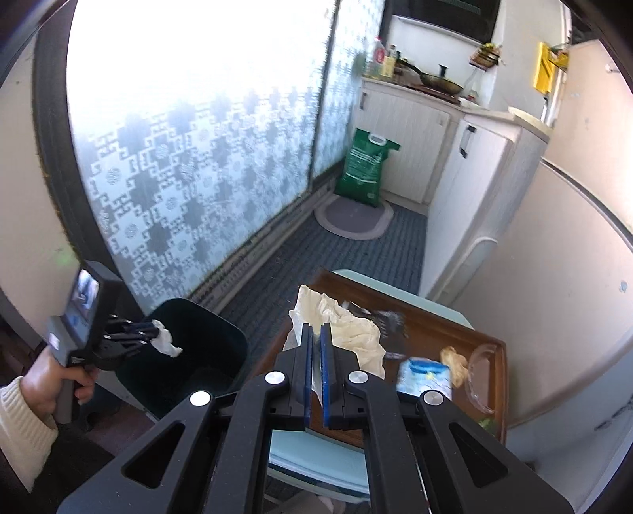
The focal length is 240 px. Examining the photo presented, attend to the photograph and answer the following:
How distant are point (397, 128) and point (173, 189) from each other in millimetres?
1213

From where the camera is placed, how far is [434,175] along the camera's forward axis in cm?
122.0

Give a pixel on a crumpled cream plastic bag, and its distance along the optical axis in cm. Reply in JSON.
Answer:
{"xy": [350, 328], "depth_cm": 14.3}

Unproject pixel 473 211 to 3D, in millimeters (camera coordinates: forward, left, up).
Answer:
(503, -393, 137)

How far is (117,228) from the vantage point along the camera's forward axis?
32.5 centimetres

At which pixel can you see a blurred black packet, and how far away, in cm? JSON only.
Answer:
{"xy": [390, 316], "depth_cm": 25.5}

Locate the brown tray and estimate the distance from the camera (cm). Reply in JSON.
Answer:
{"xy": [479, 342], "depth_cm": 24.7}

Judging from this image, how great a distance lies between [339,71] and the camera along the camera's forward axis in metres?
0.898

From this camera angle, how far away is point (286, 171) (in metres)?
0.849

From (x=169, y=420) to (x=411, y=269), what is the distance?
1077 millimetres

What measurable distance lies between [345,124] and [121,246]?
1.385 meters

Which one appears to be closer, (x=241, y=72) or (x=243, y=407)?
(x=243, y=407)

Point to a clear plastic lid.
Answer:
[481, 372]

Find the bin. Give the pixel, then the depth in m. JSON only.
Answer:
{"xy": [222, 336], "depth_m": 0.449}

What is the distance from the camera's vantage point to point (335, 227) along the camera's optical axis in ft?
3.800

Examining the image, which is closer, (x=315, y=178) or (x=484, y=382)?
(x=484, y=382)

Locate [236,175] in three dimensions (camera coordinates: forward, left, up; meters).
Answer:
(0.600, 0.215, 0.246)

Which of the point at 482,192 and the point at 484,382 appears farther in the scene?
the point at 482,192

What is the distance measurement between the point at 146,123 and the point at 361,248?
3.102 ft

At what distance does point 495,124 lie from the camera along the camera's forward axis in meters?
0.443

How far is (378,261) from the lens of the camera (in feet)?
3.382

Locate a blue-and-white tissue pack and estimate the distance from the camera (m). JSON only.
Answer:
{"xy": [425, 374], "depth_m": 0.210}

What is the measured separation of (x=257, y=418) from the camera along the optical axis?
0.201ft
